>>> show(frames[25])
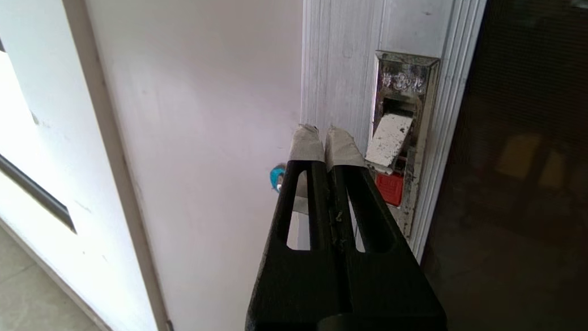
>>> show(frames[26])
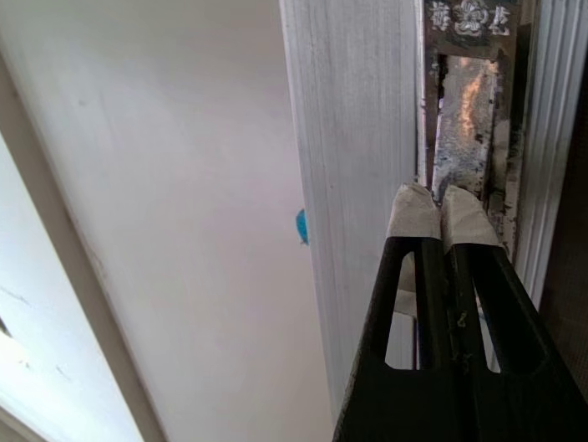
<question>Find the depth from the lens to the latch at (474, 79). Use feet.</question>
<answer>0.4 feet</answer>
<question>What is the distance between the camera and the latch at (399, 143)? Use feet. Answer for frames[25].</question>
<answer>0.6 feet</answer>
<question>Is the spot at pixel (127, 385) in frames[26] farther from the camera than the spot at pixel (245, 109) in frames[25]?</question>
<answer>yes</answer>
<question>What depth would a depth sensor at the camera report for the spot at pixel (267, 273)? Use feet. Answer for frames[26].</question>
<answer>2.1 feet</answer>
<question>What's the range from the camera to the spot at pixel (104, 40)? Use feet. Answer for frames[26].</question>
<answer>2.0 feet</answer>
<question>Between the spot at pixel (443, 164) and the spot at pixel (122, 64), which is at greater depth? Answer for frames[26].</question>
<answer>the spot at pixel (122, 64)</answer>
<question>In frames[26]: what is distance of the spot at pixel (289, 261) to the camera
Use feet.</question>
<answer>2.0 feet</answer>
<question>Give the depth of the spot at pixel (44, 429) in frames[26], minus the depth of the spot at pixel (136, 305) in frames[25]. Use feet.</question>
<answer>1.6 feet</answer>
